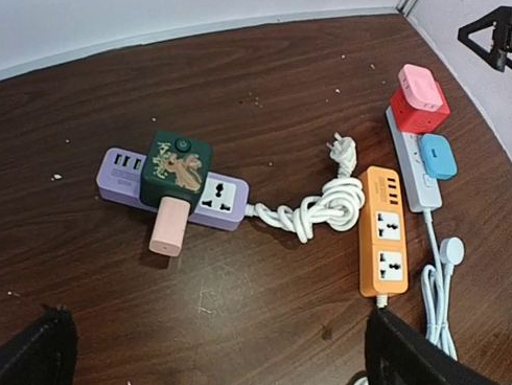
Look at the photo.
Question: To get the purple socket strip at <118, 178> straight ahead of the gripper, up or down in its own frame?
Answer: down

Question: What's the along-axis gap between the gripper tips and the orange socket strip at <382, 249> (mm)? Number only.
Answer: 220

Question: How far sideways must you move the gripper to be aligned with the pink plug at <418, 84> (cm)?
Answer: 26 right

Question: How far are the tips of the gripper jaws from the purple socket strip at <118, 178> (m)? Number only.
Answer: 0.28

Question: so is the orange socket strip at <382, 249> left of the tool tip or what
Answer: No

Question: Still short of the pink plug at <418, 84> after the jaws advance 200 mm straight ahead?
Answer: Yes

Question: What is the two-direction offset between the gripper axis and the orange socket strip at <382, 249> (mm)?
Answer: 186 right / 165 down

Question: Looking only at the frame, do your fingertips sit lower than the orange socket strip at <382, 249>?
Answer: Yes

